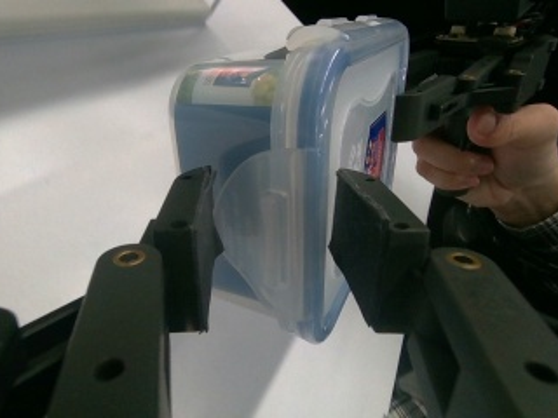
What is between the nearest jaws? A plastic container with a blue-rimmed lid is between the jaws.
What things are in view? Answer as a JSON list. ["plastic container with blue-rimmed lid", "black gripper jaws", "second black gripper", "hand", "white surface"]
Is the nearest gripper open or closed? Open, jaws apart
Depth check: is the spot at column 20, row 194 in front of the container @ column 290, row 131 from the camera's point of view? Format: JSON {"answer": false}
